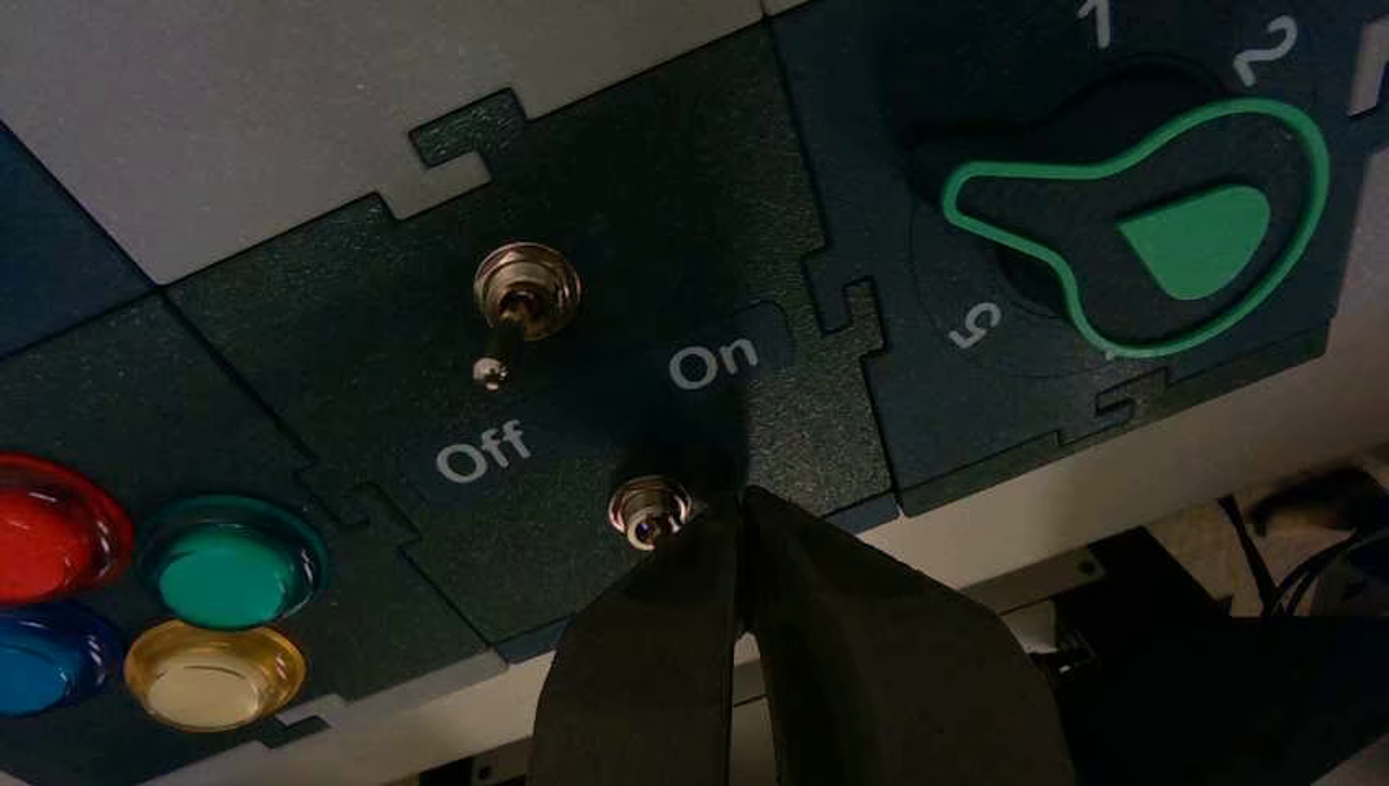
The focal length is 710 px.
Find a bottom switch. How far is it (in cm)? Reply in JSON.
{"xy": [651, 513], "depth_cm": 14.1}
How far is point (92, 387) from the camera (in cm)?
11.3
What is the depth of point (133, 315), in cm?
10.8
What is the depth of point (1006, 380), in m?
0.144
